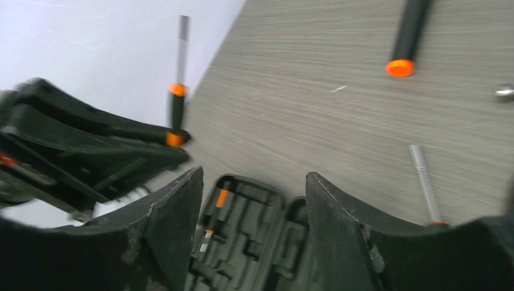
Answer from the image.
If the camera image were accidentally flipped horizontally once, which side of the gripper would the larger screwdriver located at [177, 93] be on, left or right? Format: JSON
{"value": "right"}
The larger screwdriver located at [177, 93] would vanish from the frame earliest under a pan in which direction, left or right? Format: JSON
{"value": "right"}
